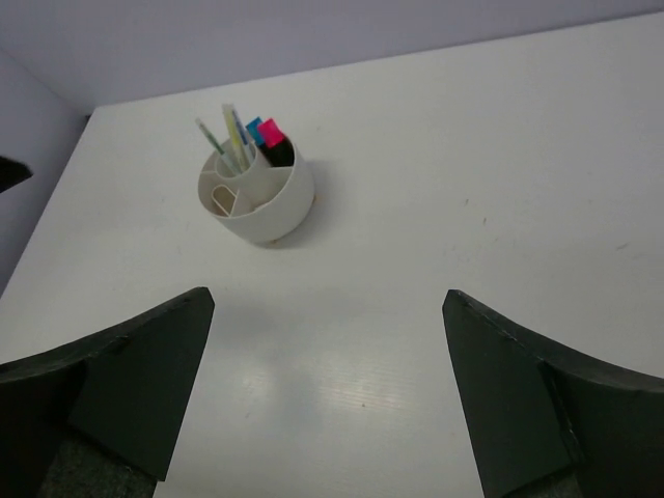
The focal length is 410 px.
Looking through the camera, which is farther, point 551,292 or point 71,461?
point 551,292

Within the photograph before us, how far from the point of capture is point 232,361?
53.1 cm

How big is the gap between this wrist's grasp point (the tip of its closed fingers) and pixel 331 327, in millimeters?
371

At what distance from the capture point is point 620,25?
1.880 feet

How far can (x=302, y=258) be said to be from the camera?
22.32 inches

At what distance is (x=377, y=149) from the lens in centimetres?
60.9

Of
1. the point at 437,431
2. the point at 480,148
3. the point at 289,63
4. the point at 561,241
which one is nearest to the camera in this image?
the point at 437,431

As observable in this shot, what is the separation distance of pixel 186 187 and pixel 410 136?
38.8 cm

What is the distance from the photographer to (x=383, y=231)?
546 millimetres

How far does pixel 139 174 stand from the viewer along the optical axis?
756mm

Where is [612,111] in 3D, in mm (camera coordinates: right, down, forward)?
(350, -174, 519)

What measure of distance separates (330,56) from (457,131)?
27.4 cm

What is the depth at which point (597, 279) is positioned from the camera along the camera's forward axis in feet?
1.442

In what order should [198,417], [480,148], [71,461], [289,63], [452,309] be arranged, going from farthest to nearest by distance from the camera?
1. [289,63]
2. [480,148]
3. [198,417]
4. [452,309]
5. [71,461]

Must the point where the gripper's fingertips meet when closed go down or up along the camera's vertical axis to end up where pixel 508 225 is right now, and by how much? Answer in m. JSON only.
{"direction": "up", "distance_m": 0.044}

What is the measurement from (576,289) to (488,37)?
41.8 cm

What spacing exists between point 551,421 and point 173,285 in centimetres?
61.9

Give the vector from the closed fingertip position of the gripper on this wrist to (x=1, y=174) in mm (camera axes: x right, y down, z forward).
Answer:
(-272, -77, 181)

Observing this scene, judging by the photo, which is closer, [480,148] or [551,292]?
[551,292]

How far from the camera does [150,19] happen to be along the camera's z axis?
0.674 meters

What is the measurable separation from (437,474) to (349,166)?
0.414 meters

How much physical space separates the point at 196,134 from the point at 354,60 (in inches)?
12.50

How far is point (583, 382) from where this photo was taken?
0.217 ft

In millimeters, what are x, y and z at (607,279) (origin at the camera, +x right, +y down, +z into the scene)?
(288, 36, 436)

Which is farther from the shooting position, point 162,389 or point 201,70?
point 201,70

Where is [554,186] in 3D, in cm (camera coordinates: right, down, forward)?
(26.4, -7.4, 50.0)

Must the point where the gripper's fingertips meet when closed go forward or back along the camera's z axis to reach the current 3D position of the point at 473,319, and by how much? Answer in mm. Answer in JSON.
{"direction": "back", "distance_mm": 34}
